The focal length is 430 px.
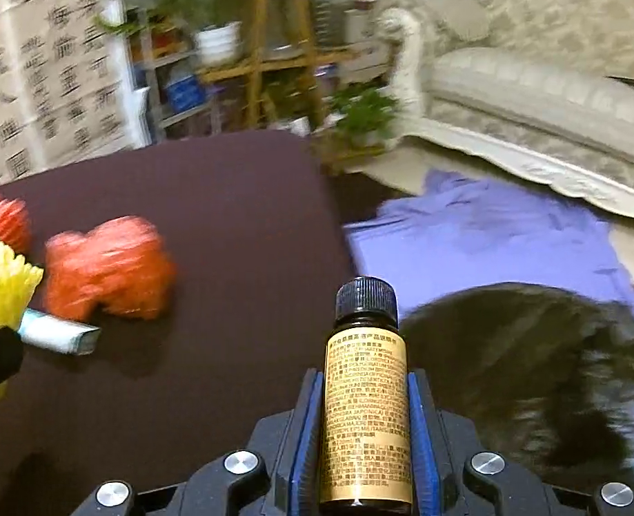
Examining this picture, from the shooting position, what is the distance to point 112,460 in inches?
5.92

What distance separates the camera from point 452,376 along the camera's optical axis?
0.33 m

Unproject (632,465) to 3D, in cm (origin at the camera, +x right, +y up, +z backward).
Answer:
(22.1, -14.7, -21.5)

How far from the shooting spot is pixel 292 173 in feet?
1.11

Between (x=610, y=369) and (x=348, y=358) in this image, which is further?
(x=610, y=369)

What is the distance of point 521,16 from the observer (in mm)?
1607

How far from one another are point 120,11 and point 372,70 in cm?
185.9

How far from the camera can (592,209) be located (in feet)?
4.39

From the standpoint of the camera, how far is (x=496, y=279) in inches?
43.40

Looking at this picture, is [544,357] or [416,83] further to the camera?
[416,83]

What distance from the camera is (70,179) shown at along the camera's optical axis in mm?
374

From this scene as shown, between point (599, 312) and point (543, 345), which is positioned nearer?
point (599, 312)

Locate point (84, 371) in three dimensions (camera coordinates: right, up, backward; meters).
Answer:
(-0.120, -0.055, -0.188)

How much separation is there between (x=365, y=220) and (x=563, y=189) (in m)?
0.74

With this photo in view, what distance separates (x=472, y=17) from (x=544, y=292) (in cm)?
178.2

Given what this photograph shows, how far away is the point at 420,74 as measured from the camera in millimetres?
1521

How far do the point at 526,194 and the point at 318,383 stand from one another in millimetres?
1570

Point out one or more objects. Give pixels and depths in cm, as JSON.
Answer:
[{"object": "black trash bag", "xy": [566, 399], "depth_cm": 30.6}, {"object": "small brown bottle", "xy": [366, 420], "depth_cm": 9.6}, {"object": "plant stand", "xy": [270, 54], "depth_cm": 132.4}, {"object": "purple cloth", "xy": [477, 240], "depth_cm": 124.7}, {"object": "cream sofa", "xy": [608, 109], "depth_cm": 109.6}]
